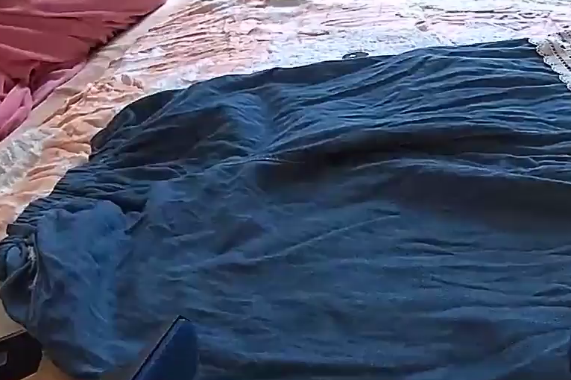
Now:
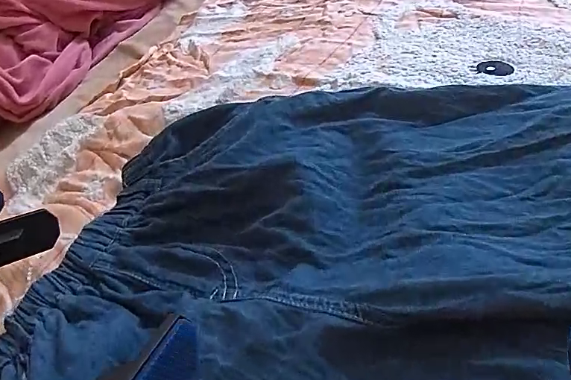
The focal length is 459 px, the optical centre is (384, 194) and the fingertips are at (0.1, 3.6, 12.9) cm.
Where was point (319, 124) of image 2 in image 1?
[236, 91]
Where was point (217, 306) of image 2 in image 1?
[180, 178]
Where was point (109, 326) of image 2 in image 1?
[99, 211]
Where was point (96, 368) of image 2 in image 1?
[90, 232]
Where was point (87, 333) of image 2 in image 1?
[81, 215]
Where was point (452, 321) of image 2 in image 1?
[333, 154]
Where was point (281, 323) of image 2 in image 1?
[225, 174]
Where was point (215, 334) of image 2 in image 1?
[181, 190]
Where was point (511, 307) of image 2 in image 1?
[370, 137]
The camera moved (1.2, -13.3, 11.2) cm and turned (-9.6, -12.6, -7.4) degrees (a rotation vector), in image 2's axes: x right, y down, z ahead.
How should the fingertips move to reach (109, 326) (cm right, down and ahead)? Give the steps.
Match in image 1: (99, 211)
Lens distortion: too large to triangulate
Depth ≈ 20.4 cm
Right of the camera ≈ -14.6 cm
Down from the camera ≈ 7.0 cm
Offset = (right, down, depth) − fingertips = (-14.6, 7.0, 20.4) − (0.1, 3.6, 12.9) = (-14.7, 3.4, 7.5) cm
If I closed now, would that point be between the fingertips? no
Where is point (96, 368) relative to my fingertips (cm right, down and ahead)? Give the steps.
Match in image 1: (90, 232)
Lens distortion: too large to triangulate
Depth ≈ 17.9 cm
Right of the camera ≈ -14.0 cm
Down from the camera ≈ 8.5 cm
Offset = (right, down, depth) − fingertips = (-14.0, 8.5, 17.9) − (0.1, 3.6, 12.9) = (-14.1, 4.9, 5.0) cm
If I closed now, would that point be between the fingertips? no
